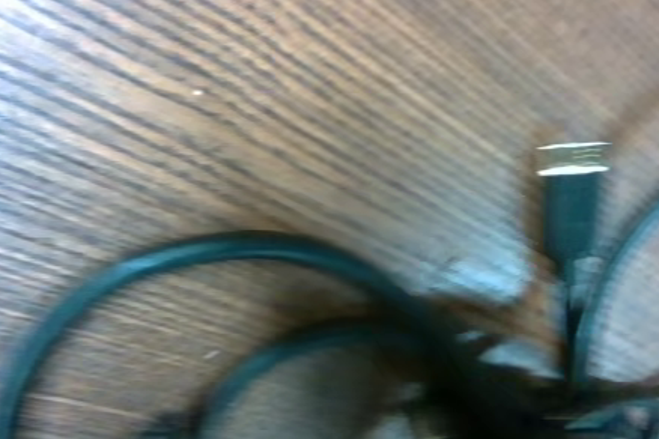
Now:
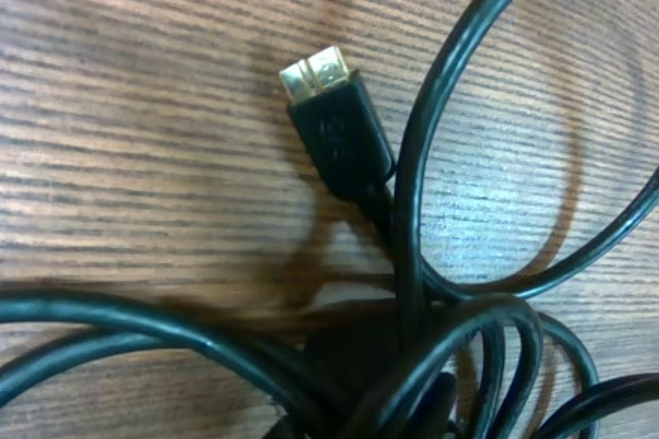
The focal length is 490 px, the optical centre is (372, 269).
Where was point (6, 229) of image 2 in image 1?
[271, 97]
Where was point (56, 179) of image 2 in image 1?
[323, 75]
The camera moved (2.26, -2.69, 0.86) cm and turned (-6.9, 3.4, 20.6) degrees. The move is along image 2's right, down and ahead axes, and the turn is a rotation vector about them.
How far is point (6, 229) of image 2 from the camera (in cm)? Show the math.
Match in image 1: (271, 97)
Lens distortion: small
With the camera's turn undone = (271, 97) rotated by (6.9, -3.4, -20.6) degrees = (166, 81)
Shift in x = 166 - 6 = 160 px
Pixels from centre = 166 - 372 = -206 px
Depth = (focal length * move right - pixels from centre * move ahead) / shift = (490 * 2.26 - (-206) * 0.86) / 160 = (1107.4 - (-177.16)) / 160 = 1284.56 / 160 = 8.0 cm
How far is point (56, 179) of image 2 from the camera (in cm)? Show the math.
Match in image 1: (323, 75)
Lens distortion: small
With the camera's turn undone = (323, 75) rotated by (6.9, -3.4, -20.6) degrees = (210, 39)
Shift in x = 210 - 56 = 154 px
Pixels from centre = 210 - 372 = -162 px
Depth = (focal length * move right - pixels from centre * move ahead) / shift = (490 * 2.26 - (-162) * 0.86) / 154 = (1107.4 - (-139.32)) / 154 = 1246.72 / 154 = 8.1 cm
